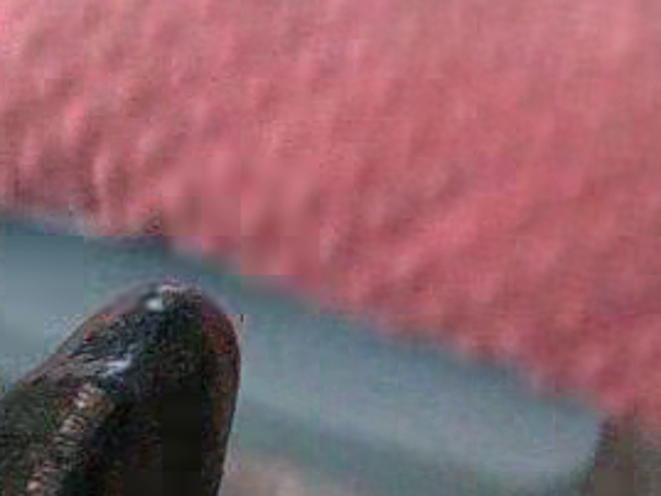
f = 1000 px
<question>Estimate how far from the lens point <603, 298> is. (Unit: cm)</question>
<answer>30.0 cm</answer>
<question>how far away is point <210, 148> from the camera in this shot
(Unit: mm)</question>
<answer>329 mm</answer>
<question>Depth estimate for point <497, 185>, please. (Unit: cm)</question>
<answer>30.7 cm</answer>
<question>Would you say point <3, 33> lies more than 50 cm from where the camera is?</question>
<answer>no</answer>
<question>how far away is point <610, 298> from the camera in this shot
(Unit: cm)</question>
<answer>30.0 cm</answer>
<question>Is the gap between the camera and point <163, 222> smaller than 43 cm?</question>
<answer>yes</answer>
